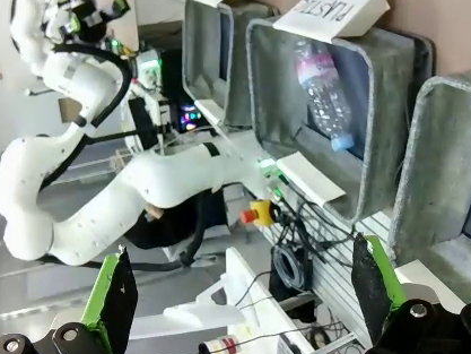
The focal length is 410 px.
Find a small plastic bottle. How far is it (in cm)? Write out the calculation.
Pixel: (317, 74)
Opposite edges: (308, 101), (341, 88)
Size in pixels = √((341 − 308)² + (101 − 88)²) = 35 px
Physical size ≈ 5.2 cm
Depth = focal length × physical size ÷ size in pixels = 410 × 5.2 ÷ 35 = 60.9 cm
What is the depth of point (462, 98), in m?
0.357
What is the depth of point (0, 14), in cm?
469.4
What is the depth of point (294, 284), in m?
1.095
